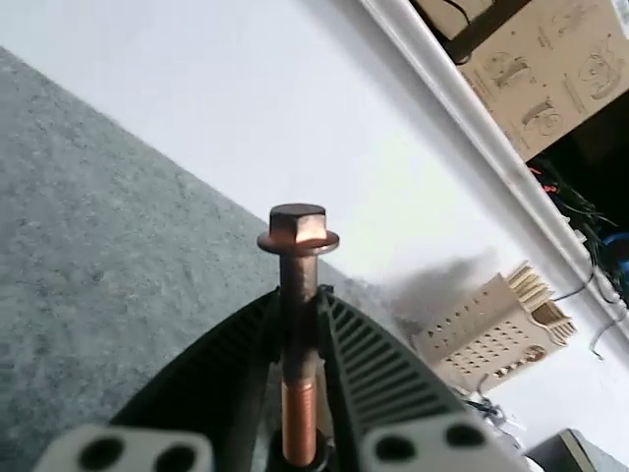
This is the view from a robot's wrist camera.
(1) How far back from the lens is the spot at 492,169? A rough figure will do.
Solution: Approximately 23 inches
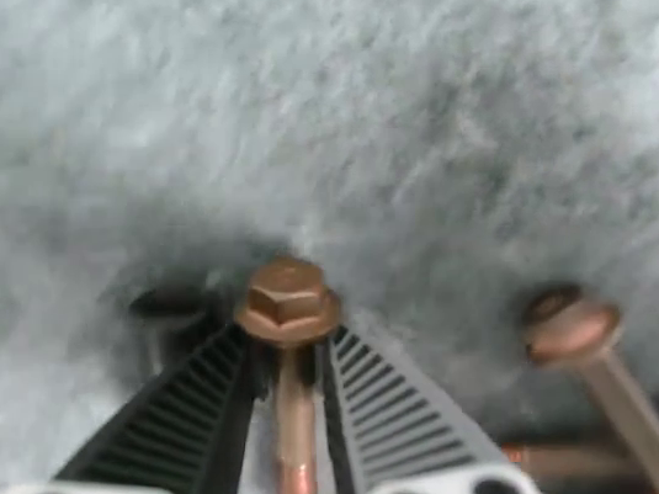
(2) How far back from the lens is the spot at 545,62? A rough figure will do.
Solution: Approximately 4 inches
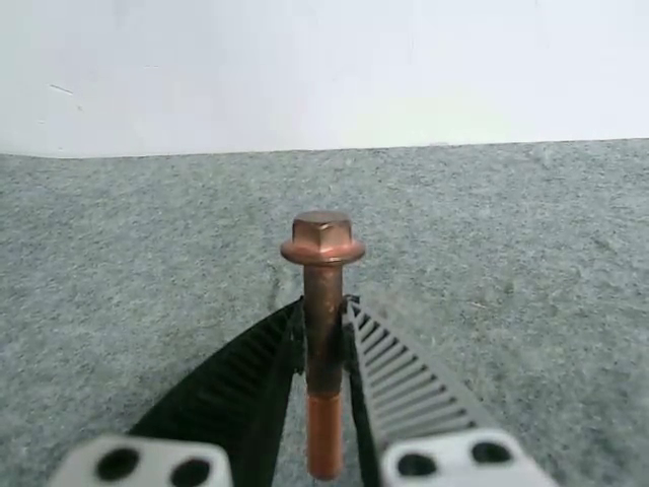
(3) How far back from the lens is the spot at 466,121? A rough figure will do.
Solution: Approximately 17 inches
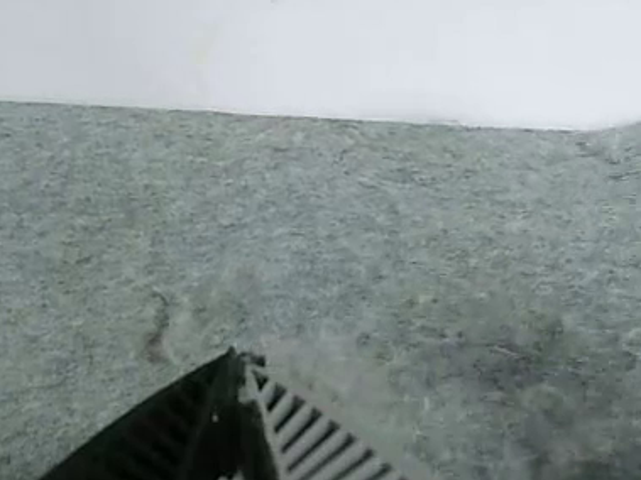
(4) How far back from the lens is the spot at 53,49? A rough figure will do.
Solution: Approximately 18 inches
